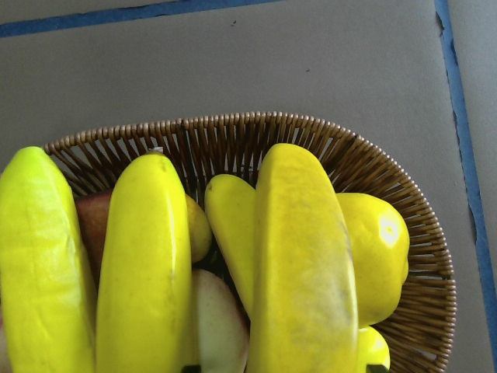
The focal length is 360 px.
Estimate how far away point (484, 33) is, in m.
0.274
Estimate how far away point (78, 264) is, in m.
0.165
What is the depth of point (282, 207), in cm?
16.0
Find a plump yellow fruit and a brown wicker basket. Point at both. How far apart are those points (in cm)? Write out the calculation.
Plump yellow fruit: pixel (378, 233), depth ≈ 19.2 cm
Brown wicker basket: pixel (206, 147), depth ≈ 23.2 cm
Difference in the image plane ≈ 10.9 cm
Depth difference = 23.2 − 19.2 = 4.0 cm
Straight-line distance = √(difference in the image plane² + depth difference²) = √(10.9² + 4.0²) = 11.6 cm
